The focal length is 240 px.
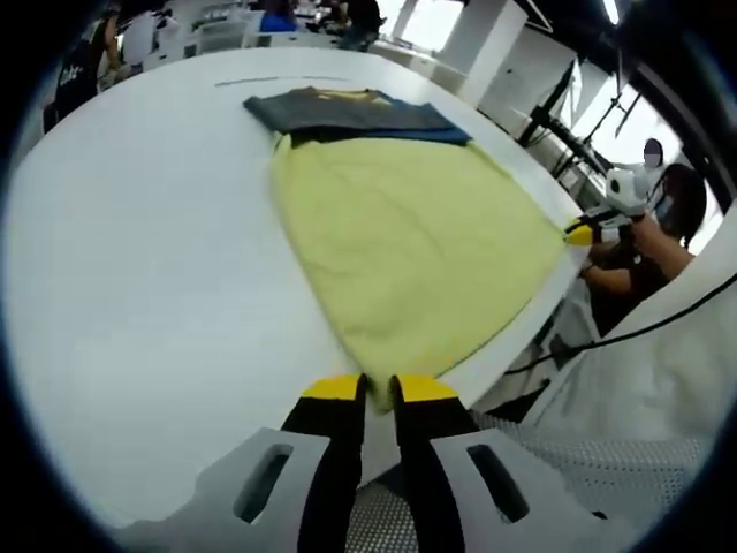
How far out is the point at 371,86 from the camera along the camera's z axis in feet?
1.347

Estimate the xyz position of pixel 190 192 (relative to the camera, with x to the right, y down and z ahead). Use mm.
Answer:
(-159, -69, 154)

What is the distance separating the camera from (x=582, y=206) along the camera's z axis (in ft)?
4.747

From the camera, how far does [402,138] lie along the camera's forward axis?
0.957ft

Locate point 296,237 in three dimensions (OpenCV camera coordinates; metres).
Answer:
(-0.057, -0.025, 0.164)

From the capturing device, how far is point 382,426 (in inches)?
4.62

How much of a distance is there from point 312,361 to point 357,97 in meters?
0.399

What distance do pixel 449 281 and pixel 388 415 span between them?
0.108 metres

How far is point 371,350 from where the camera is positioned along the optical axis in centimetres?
13.7

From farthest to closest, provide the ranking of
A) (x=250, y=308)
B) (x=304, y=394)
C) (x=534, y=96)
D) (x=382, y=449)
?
(x=534, y=96)
(x=250, y=308)
(x=382, y=449)
(x=304, y=394)

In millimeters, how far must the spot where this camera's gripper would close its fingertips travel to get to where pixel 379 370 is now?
9

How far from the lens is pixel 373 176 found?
22.8 centimetres

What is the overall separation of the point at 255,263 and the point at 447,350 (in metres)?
0.139

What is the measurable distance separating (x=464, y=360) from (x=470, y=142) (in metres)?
0.354

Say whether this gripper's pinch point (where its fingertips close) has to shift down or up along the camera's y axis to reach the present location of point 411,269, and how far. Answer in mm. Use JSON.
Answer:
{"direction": "up", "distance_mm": 54}

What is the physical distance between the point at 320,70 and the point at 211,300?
0.568 meters

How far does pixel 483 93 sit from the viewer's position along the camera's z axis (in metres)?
3.171

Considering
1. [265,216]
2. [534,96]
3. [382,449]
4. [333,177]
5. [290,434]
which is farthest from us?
[534,96]

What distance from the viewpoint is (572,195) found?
56.67 inches

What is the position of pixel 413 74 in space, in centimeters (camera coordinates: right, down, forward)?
(13.5, -75.3, 69.1)

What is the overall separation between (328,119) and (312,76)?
26.3cm

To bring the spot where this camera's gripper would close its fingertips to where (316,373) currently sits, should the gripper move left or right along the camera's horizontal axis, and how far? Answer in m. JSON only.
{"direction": "left", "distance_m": 0.031}

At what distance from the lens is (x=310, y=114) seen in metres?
0.251

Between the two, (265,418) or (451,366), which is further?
(451,366)

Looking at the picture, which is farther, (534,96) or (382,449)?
(534,96)

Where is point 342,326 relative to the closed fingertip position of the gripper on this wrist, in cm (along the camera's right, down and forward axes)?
(-1.8, -2.0, 1.5)

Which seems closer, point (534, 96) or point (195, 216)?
point (195, 216)
